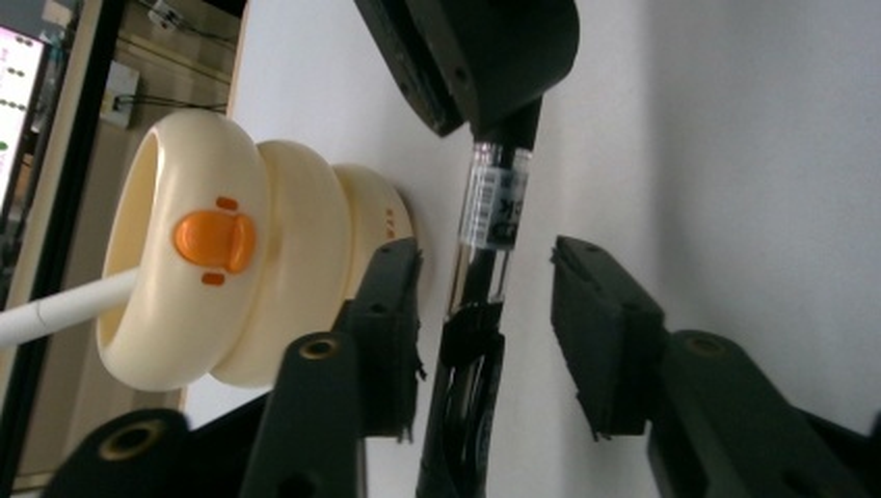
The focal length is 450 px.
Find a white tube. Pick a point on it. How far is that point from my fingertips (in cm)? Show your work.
Where the fingertips would meet: pixel (479, 279), depth ≈ 11.4 cm
White tube: pixel (63, 310), depth ≈ 16.3 cm
Forward = object depth - fingertip depth = 16.3 - 11.4 = 4.9 cm
Right of the fingertips ≈ -14.7 cm
Down from the fingertips ≈ 1.5 cm
Distance = √(forward² + right² + down²) = √(4.9² + (-14.7)² + 1.5²) = 15.6 cm
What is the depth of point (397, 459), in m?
0.183
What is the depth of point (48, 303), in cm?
16.3
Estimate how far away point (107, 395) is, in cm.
117.9
